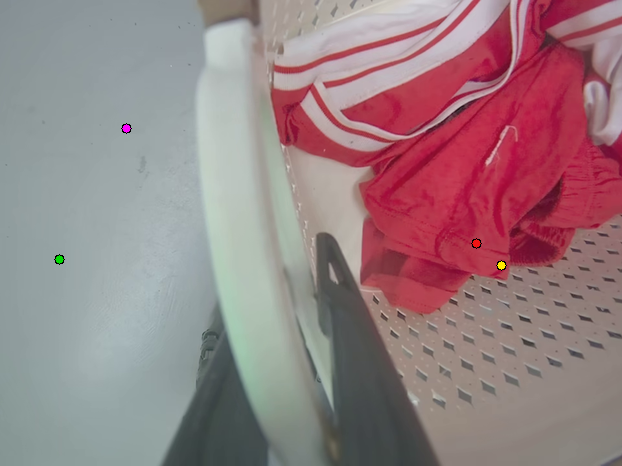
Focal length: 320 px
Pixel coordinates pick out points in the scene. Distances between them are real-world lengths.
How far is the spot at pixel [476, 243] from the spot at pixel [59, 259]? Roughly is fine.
~18 inches.
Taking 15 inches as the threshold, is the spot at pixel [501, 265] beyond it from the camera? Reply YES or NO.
NO.
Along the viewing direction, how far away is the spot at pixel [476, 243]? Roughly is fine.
~9 inches.
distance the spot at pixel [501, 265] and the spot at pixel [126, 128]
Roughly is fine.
~16 inches.
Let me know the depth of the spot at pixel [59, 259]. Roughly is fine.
~15 inches.
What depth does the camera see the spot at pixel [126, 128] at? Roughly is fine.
~15 inches.
